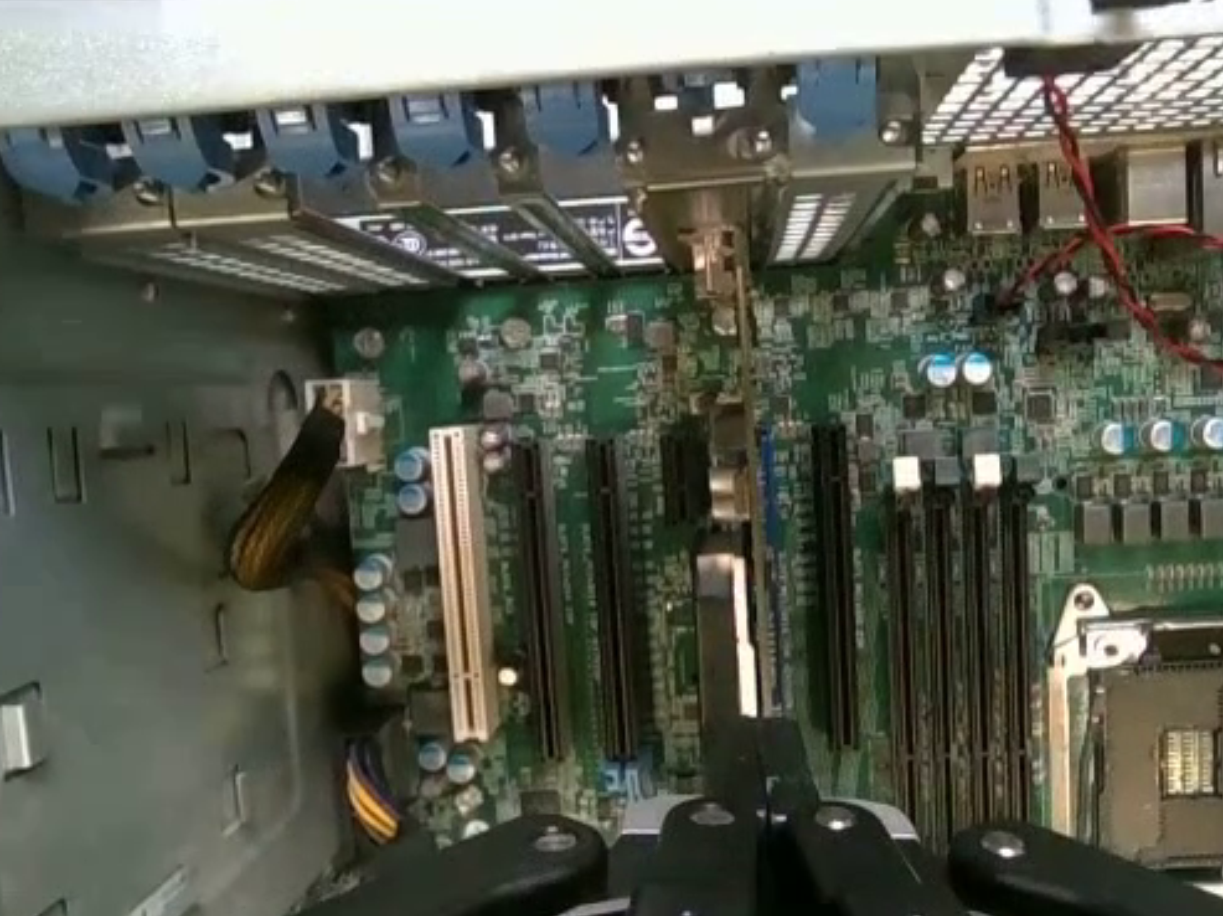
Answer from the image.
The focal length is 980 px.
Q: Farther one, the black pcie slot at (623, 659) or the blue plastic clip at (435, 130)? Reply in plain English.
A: Between the black pcie slot at (623, 659) and the blue plastic clip at (435, 130), the one lying at greater depth is the black pcie slot.
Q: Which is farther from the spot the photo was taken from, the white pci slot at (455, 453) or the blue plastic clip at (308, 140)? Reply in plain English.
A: Looking at the white pci slot at (455, 453) and the blue plastic clip at (308, 140), the one further back is the white pci slot.
